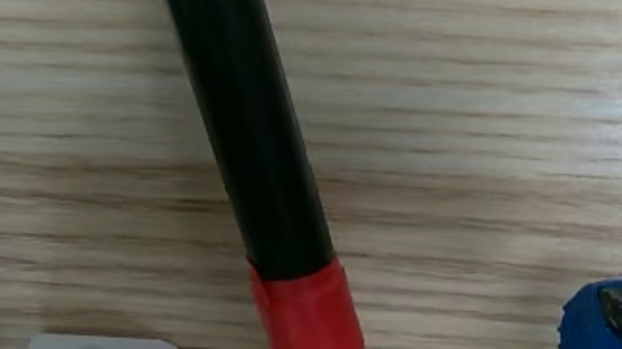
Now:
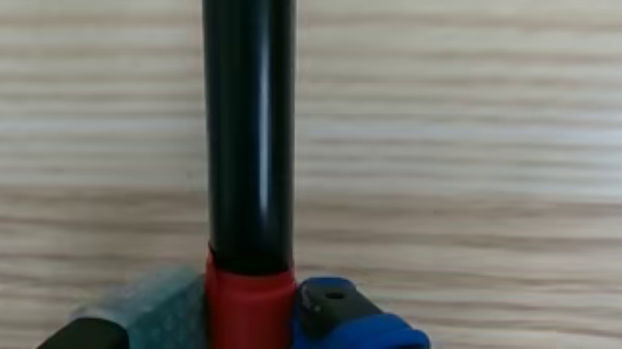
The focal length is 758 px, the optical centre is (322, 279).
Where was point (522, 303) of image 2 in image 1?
hidden
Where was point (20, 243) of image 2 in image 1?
[12, 220]
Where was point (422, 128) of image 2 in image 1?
[505, 97]
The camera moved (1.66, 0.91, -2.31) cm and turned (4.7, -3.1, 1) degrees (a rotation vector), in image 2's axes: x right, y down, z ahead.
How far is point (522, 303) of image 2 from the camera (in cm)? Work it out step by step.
Match in image 1: hidden, so can't triangulate
Depth by eye ≈ 16.4 cm
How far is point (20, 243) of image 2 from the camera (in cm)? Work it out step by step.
Match in image 1: (12, 220)
Lens distortion: small
With the camera's turn undone = (12, 220) rotated by (-4.7, 3.1, -1) degrees = (59, 288)
Shift in y = 288 - 243 = 45 px
Pixels from centre = 288 - 279 = 9 px
Depth = (focal length · move down - pixels from centre · move ahead) / shift = (758 · 0.91 - 9 · (-2.31)) / 45 = (689.78 - (-20.79)) / 45 = 710.57 / 45 = 15.8 cm
